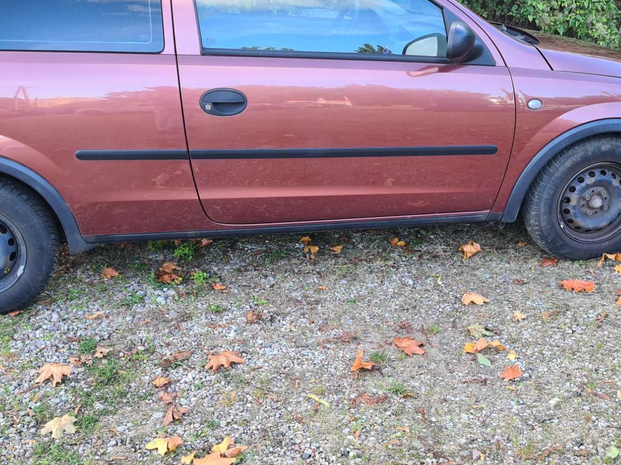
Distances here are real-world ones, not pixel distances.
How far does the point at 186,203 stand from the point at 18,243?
2.89ft

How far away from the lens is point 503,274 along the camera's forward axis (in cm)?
402

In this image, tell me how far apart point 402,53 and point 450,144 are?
1.76 ft

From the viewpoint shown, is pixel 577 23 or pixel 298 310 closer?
pixel 298 310

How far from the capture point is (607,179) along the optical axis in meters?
4.00

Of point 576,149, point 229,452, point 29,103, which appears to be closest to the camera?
point 229,452

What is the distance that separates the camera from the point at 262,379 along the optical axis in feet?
10.3

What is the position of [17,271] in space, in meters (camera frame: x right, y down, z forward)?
(-1.51, 0.20, 3.49)

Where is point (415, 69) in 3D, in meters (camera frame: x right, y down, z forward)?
(0.53, -0.82, 3.54)

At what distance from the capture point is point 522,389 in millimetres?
3071

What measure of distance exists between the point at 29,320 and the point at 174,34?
1.64 meters

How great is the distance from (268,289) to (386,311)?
665 millimetres

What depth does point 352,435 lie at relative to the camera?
9.16 ft

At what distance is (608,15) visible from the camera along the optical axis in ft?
24.1

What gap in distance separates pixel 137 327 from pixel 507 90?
7.41 feet

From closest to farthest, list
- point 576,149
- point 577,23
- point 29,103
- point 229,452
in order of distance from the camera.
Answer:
point 229,452 < point 29,103 < point 576,149 < point 577,23

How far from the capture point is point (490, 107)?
364cm

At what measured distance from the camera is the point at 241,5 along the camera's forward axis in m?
3.38

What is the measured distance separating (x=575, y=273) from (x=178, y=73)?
2.46 m

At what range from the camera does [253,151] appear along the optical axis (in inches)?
136

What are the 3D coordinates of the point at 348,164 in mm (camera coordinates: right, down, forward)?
(191, -350, 3603)

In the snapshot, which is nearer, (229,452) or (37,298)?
(229,452)

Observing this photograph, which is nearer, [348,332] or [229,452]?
[229,452]
